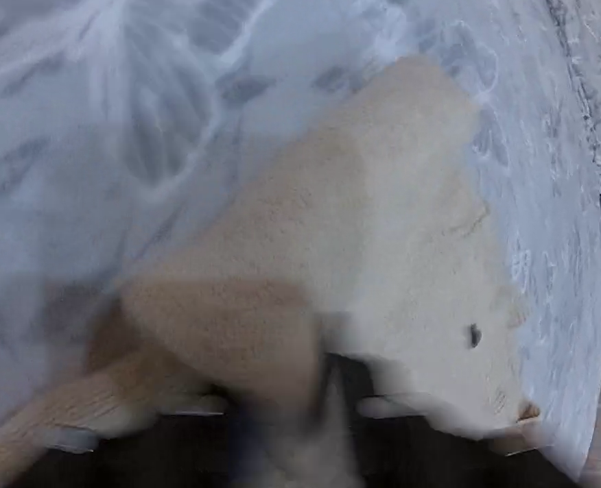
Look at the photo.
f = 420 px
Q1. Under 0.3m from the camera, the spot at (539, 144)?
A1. No

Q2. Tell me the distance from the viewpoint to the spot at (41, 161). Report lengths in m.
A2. 0.097

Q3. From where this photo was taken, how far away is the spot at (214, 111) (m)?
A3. 0.138

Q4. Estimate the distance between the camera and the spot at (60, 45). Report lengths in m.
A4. 0.099

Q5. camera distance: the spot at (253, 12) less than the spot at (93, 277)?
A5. No

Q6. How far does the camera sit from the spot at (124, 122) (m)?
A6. 0.115

